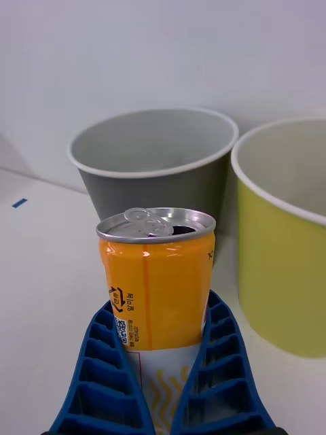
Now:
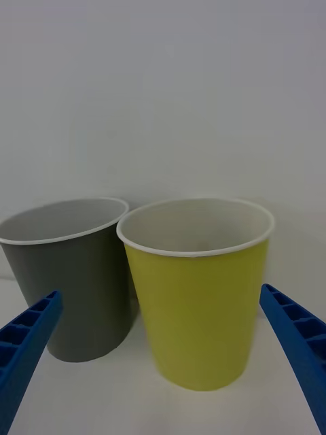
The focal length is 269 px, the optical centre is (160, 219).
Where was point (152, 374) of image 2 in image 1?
[242, 329]
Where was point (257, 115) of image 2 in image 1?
out of view
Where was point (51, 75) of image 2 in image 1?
out of view
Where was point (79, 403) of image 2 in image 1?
hidden
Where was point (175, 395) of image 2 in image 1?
[270, 359]
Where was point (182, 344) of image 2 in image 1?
[298, 320]
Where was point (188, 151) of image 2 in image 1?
out of view
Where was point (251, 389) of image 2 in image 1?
out of view
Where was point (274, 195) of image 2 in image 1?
out of view
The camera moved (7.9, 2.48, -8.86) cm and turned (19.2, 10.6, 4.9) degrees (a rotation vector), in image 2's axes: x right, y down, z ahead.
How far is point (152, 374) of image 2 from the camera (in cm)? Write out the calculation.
Same point in image 1: (242, 329)
Lens distortion: small
Without the rotation = (242, 329) rotated by (-19.2, -10.6, -4.9) degrees = (216, 440)
Shift in y = 440 − 374 = 66 px
Pixels from centre = 440 − 219 = 221 px
Depth = (focal length × move down − pixels from centre × move ahead) ÷ shift = (269 × 2.48 − 221 × (-8.86)) ÷ 66 = (667.12 − (-1958.06)) ÷ 66 = 2625.18 ÷ 66 = 39.8 cm
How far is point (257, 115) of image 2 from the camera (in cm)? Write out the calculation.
Same point in image 1: out of view, so can't triangulate
Depth by eye ≈ 38.0 cm
